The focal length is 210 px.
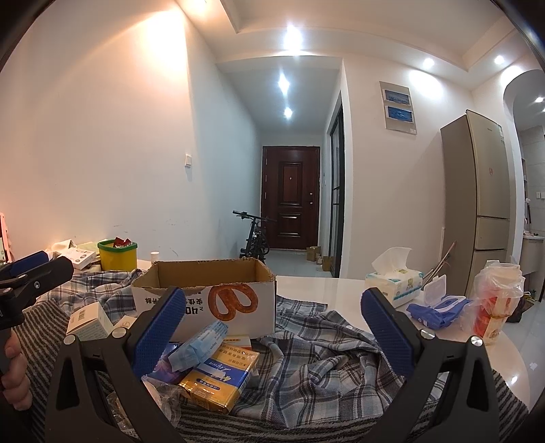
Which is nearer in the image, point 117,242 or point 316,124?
point 117,242

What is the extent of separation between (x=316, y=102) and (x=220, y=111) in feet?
4.732

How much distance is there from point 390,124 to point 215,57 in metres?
1.796

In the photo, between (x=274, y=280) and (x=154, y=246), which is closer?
(x=274, y=280)

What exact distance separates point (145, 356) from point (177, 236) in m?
1.460

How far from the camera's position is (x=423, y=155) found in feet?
4.581

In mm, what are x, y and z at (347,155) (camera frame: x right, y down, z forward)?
(661, -626, 1663)

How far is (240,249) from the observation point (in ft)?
9.189

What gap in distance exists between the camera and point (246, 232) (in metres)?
3.279

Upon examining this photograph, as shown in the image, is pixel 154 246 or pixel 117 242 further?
pixel 154 246

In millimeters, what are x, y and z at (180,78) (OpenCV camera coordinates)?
(-657, -1077, 1120)

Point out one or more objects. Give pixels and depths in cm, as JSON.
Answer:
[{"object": "plaid cloth", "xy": [320, 344], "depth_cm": 25.5}, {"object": "yellow carton", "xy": [218, 380], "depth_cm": 15.7}]

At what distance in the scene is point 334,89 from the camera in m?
2.053

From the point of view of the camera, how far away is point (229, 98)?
6.934ft

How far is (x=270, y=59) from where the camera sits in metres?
1.568

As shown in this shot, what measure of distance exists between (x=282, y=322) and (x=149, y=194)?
107.4 centimetres

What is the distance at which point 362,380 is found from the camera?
16.7 centimetres

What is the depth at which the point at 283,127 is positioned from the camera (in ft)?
12.335
